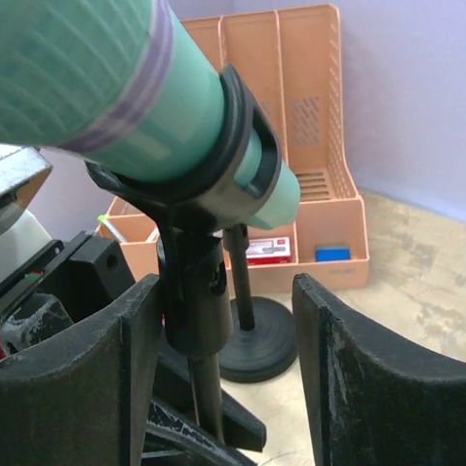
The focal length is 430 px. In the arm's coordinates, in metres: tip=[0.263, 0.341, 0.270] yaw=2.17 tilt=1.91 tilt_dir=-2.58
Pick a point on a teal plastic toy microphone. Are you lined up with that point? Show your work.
Teal plastic toy microphone: pixel (79, 75)
Where the gripper would land, going straight down: (251, 426)
Offset right in the image: about -0.014 m
Offset up in the image: about -0.046 m, ignoring height (the point only appears above the landing spot because of the viewpoint)
Image right, in the arm's axes = (cos(yaw), sin(yaw)) = (cos(2.17), sin(2.17)) = (-0.564, 0.826)
Image up, in the arm's axes = (-sin(yaw), cos(yaw)) = (-0.826, -0.564)
Move = offset right * image right + offset up * image up = -0.014 * (-0.564, 0.826) + (-0.046) * (-0.826, -0.564) = (0.046, 0.014) m
Target = tip + move = (0.263, 0.341) + (0.046, 0.014) = (0.309, 0.355) m
Length of the move = sqrt(0.046^2 + 0.014^2) = 0.048 m
Lined up (within 0.02 m)? 0.048 >= 0.02, so no
